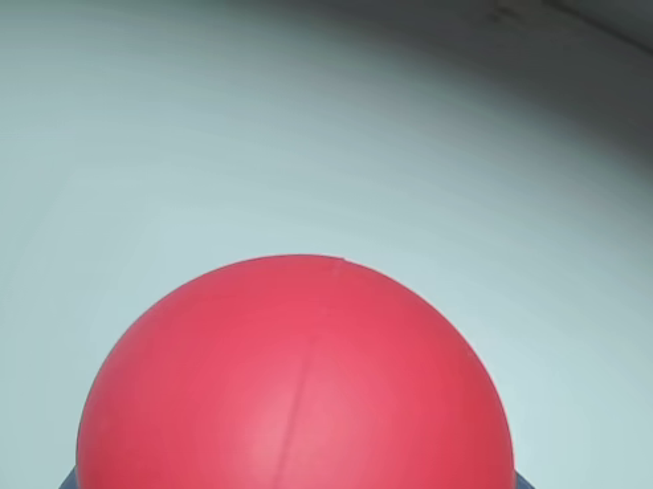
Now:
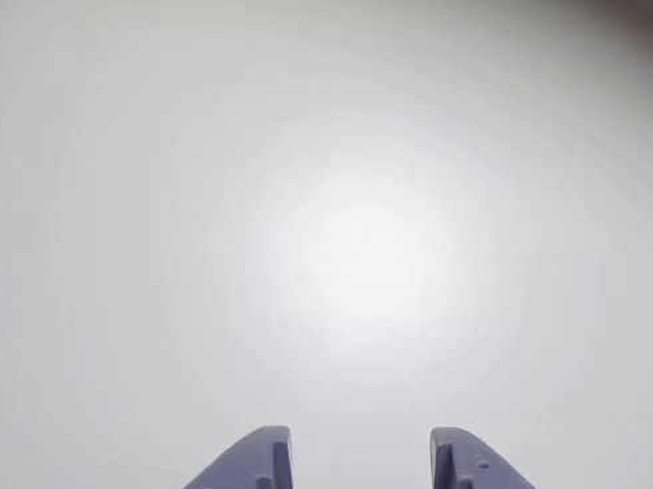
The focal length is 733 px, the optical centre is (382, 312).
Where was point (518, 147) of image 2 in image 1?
[559, 329]
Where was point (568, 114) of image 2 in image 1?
[615, 286]
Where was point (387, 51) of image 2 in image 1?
[403, 215]
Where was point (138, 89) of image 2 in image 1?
[112, 251]
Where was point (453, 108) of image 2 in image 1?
[482, 283]
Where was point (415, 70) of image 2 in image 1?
[436, 239]
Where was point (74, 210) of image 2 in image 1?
[35, 387]
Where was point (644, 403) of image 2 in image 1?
out of view
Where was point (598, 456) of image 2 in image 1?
out of view
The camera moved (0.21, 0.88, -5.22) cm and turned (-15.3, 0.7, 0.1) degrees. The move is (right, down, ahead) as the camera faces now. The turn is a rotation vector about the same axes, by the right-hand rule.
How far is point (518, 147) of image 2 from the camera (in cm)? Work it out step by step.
In image 1: (559, 329)
Lens distortion: too large to triangulate
Depth by eye ≈ 30.7 cm
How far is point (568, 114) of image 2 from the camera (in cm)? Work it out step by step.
In image 1: (615, 286)
Lens distortion: too large to triangulate
Depth by eye ≈ 31.0 cm
